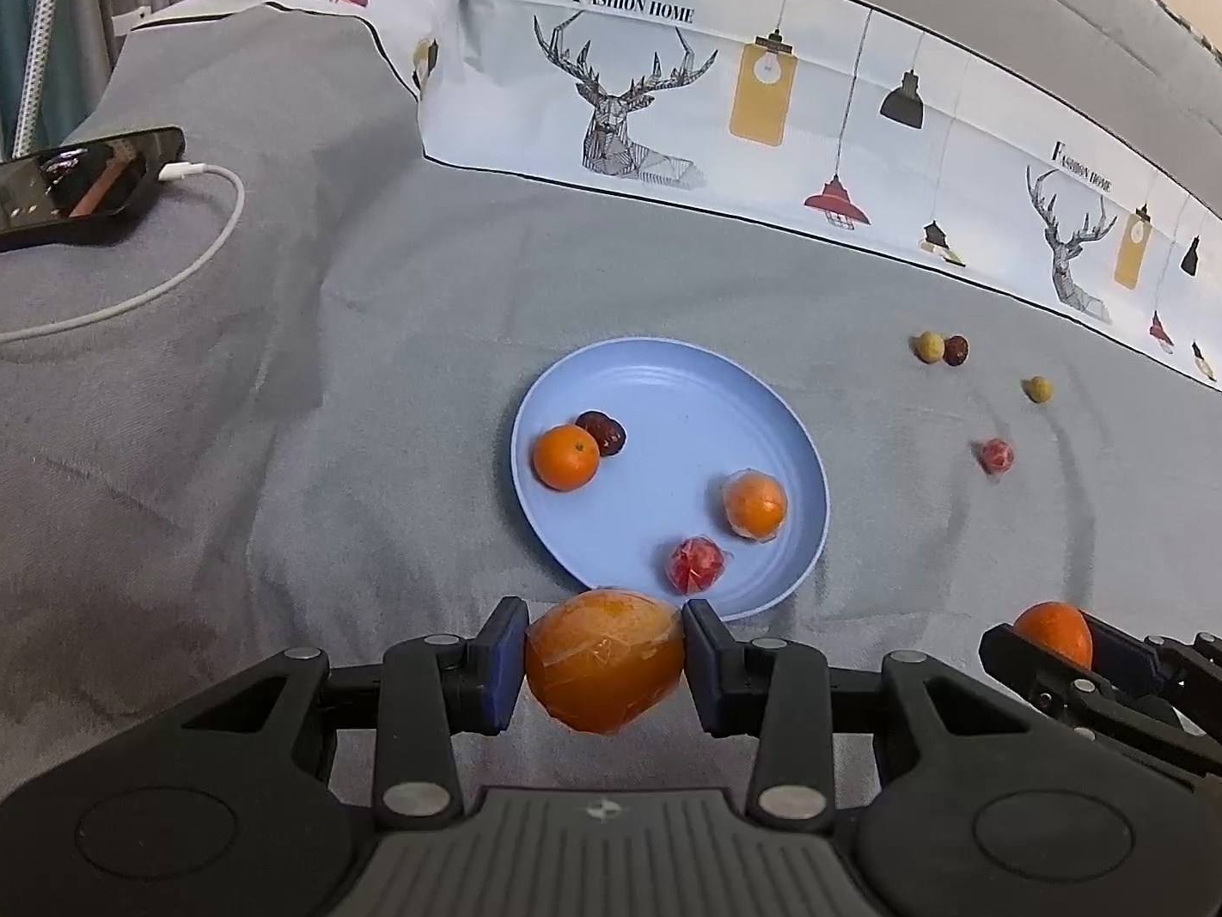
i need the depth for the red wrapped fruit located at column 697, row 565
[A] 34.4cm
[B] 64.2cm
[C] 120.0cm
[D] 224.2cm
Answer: [A] 34.4cm
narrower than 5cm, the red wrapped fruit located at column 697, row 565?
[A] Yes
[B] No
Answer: [A] Yes
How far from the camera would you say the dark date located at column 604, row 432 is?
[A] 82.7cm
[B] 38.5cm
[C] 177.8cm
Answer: [B] 38.5cm
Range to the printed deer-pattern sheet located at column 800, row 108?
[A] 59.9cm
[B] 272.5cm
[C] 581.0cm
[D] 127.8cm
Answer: [A] 59.9cm
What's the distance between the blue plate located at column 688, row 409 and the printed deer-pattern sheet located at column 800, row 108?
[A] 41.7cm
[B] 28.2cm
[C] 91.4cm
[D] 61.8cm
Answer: [A] 41.7cm
